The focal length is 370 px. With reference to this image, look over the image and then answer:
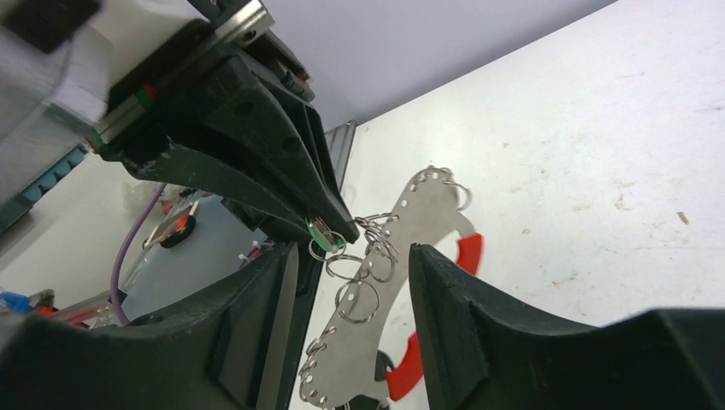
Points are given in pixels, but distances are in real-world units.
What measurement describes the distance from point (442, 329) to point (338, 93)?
0.64 meters

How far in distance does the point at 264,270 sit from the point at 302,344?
0.31 metres

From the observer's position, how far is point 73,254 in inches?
76.78

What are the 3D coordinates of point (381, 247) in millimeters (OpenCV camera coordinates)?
(12, 24, 205)

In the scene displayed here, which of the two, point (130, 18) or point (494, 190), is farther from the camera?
point (494, 190)

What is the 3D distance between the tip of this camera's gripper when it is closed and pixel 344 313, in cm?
6.5

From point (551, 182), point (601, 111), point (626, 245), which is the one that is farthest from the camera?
point (601, 111)

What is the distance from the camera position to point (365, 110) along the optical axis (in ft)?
2.31

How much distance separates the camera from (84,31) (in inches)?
3.15

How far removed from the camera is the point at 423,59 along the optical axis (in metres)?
0.62

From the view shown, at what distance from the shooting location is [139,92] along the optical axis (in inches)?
4.74

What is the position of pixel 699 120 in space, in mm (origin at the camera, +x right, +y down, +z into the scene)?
(293, -72, 316)

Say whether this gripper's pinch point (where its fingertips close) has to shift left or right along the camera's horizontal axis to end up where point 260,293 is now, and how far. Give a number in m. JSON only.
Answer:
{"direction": "left", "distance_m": 0.023}

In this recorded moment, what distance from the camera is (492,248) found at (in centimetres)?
34.3

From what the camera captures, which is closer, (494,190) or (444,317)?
(444,317)

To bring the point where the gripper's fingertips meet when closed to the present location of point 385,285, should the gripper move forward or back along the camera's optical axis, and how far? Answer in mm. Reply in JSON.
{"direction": "forward", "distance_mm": 53}

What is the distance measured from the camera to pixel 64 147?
0.08m

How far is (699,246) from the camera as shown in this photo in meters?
0.25

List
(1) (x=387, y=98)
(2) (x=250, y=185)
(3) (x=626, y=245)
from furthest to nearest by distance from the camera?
1. (1) (x=387, y=98)
2. (3) (x=626, y=245)
3. (2) (x=250, y=185)

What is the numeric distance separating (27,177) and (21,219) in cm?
241.3

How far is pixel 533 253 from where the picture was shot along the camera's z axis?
316 mm

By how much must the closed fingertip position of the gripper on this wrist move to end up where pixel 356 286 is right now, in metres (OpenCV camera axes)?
(0.001, 0.026, 0.052)

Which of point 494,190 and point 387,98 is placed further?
point 387,98

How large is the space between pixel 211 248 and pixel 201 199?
0.27 meters

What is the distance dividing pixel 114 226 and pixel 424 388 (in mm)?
2464

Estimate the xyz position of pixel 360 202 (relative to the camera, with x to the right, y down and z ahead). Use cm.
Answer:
(0.1, -0.2, 51.8)

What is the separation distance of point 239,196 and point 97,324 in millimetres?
758
